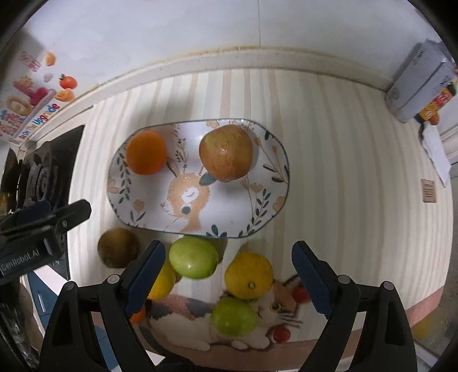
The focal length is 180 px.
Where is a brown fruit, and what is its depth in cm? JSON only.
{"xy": [225, 149], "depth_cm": 18.4}
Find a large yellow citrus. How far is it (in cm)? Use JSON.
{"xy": [248, 277], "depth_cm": 17.2}
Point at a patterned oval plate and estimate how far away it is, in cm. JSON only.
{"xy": [180, 199], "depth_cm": 24.5}
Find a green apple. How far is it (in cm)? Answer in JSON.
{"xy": [193, 256], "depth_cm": 18.7}
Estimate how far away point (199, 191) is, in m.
0.243
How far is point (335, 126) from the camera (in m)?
0.236
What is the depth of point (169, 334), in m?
0.221
